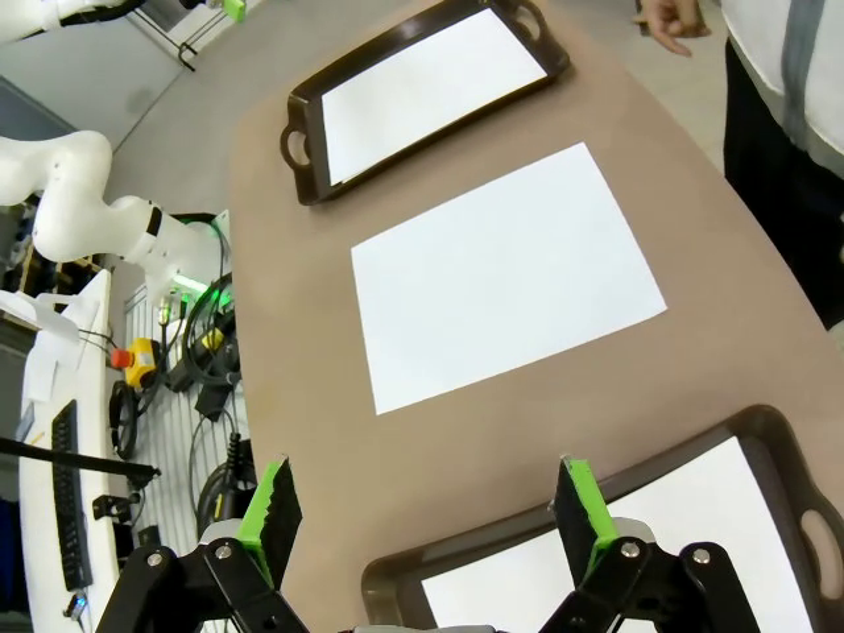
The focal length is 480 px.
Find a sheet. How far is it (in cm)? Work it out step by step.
Position in the image: (525, 269)
Edge pixels: (363, 327), (628, 225)
Size in pixels = sqrt((628 - 363)**2 + (327 - 225)**2) = 284 px
Actual size ~ 29.4 cm
Distance = focal length * actual size / size in pixels = 480 * 29.4 / 284 = 49.7 cm
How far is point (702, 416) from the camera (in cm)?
34.0
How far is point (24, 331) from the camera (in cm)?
236.8
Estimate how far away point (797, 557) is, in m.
0.259
